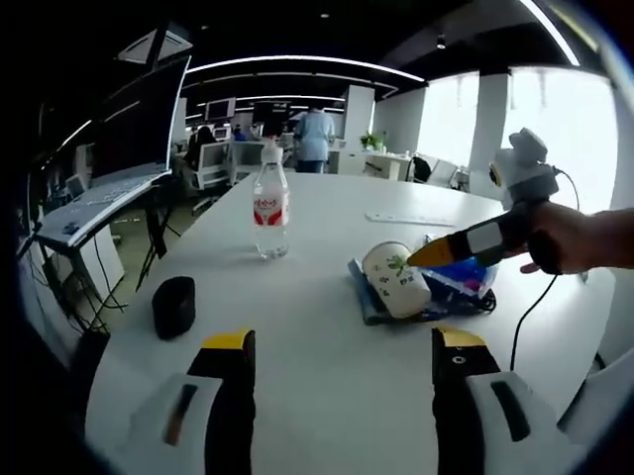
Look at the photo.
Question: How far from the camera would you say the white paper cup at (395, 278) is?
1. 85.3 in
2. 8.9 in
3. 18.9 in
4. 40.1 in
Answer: 2.

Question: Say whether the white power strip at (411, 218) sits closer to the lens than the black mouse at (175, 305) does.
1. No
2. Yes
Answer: 1.

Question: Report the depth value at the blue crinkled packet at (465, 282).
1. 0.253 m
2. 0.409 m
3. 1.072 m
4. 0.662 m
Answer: 1.

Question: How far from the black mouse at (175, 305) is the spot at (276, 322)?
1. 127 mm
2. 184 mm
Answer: 1.

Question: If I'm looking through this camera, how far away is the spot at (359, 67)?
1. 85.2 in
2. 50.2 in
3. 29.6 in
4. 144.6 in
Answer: 4.

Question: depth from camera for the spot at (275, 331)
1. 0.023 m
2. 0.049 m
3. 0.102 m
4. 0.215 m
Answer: 4.

